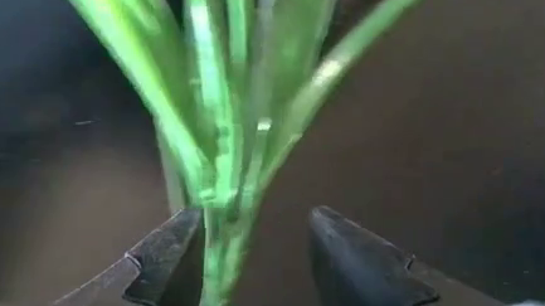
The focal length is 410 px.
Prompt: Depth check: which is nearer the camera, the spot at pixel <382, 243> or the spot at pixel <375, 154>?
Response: The spot at pixel <382, 243>.

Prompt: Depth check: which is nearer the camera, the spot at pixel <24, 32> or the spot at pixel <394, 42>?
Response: The spot at pixel <24, 32>.

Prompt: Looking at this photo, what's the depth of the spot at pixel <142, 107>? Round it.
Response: Approx. 10 centimetres.

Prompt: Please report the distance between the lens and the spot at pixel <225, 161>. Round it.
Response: Approx. 11 centimetres.

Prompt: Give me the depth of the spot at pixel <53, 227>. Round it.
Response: Approx. 11 centimetres.

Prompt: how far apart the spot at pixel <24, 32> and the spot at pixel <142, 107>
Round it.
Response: Approx. 3 centimetres.

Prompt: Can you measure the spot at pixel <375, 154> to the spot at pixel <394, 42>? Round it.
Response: Approx. 3 centimetres.

